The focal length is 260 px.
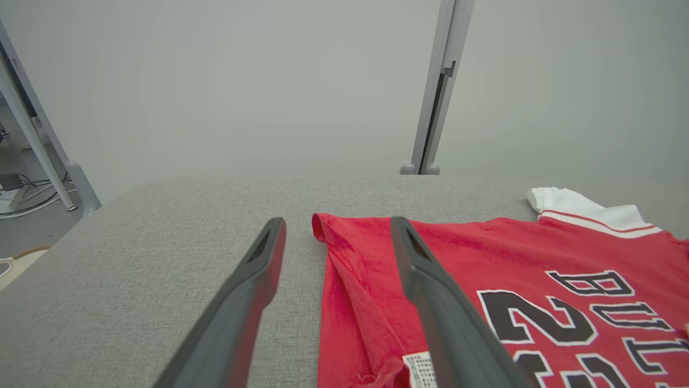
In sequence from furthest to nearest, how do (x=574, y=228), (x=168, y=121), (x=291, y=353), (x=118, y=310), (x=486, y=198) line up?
1. (x=168, y=121)
2. (x=486, y=198)
3. (x=574, y=228)
4. (x=118, y=310)
5. (x=291, y=353)

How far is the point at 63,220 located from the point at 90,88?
0.540 meters

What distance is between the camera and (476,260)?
0.250 meters

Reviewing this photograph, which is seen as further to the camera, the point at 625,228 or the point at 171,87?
the point at 171,87

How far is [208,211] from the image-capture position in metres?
0.325

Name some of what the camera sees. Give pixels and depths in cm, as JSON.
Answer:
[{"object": "garment", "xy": [517, 254], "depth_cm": 25.2}]

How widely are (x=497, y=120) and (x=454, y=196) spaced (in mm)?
468

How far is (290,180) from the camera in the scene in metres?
0.402

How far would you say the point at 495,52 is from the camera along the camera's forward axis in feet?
1.999

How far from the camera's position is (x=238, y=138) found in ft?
2.332

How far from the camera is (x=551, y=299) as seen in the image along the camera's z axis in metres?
0.214

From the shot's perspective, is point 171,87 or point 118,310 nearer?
point 118,310

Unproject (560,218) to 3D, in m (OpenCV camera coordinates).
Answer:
(0.243, 0.016, 0.292)

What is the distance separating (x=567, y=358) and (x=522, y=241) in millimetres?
116

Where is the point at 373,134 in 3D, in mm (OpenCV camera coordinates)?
(74, -191, 717)

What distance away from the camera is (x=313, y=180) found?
15.86 inches

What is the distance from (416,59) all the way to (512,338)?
2.031 ft

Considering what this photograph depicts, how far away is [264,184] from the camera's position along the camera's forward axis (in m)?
0.391
